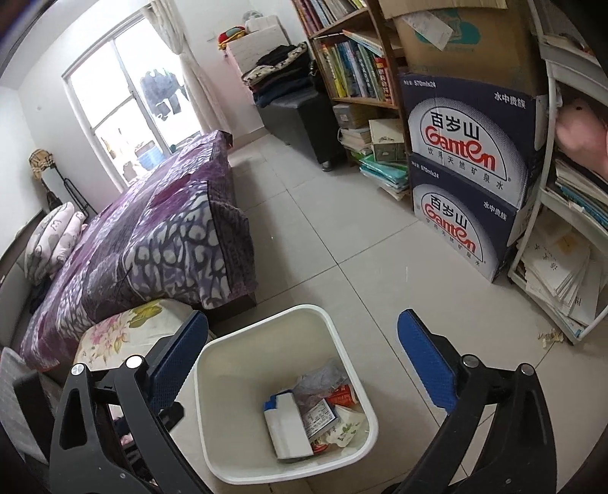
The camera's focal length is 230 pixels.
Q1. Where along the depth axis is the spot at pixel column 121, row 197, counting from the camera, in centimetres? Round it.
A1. 135 centimetres, roughly.

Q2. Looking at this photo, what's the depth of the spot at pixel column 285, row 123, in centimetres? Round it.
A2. It's roughly 125 centimetres from the lens.

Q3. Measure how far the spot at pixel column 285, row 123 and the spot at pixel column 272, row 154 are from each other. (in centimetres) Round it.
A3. About 42 centimetres apart.

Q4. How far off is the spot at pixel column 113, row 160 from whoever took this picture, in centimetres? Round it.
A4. I'd say 183 centimetres.

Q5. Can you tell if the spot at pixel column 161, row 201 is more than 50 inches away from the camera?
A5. No.

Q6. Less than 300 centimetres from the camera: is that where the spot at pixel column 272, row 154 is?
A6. Yes.

